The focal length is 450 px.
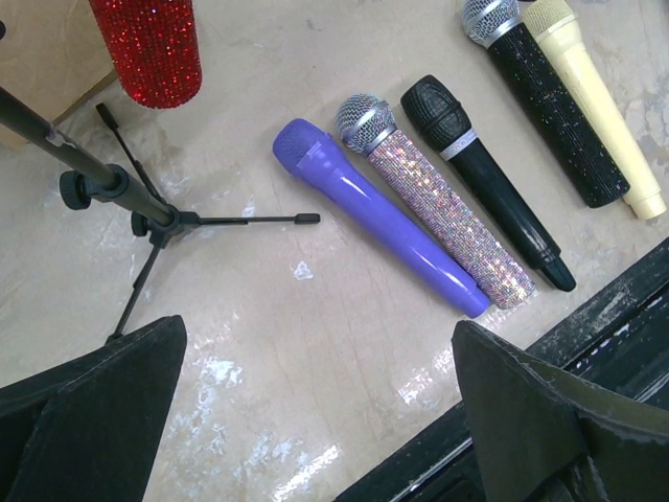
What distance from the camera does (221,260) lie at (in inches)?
15.67

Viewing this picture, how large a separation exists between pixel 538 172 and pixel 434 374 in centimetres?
22.2

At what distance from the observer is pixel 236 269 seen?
399mm

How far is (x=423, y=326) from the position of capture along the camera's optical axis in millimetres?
413

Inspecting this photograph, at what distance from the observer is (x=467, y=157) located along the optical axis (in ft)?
1.30

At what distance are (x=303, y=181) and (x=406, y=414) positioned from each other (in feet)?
0.74

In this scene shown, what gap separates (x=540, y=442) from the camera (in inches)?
3.31

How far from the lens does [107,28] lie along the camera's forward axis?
7.14 inches

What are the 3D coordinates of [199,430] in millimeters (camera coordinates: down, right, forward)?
(153, -116, 384)

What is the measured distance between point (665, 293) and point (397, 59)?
352 millimetres

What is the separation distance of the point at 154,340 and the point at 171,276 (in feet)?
0.93

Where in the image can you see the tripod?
[153, 224]

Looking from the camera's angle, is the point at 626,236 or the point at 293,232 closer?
the point at 293,232

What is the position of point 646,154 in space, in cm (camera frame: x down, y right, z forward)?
(-9.9, 32.0, 45.5)

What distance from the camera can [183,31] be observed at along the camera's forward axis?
0.637ft

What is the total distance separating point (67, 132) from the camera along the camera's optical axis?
39.2 cm

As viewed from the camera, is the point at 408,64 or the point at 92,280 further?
the point at 408,64

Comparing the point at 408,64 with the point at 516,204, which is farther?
the point at 408,64
